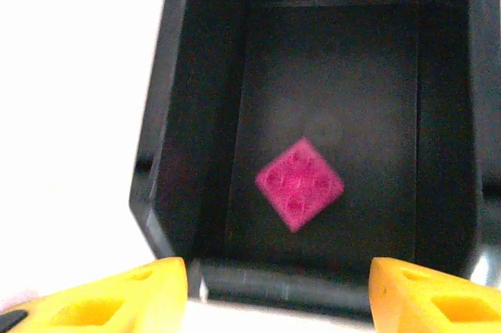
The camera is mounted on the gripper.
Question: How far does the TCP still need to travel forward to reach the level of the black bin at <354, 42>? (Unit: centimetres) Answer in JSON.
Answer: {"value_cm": 13.3}

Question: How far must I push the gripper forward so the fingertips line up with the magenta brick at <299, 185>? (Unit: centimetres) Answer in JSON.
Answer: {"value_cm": 7.3}

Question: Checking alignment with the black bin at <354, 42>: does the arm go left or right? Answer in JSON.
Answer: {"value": "right"}

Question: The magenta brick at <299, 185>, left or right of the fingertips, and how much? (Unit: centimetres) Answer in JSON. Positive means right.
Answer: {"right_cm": 1.1}

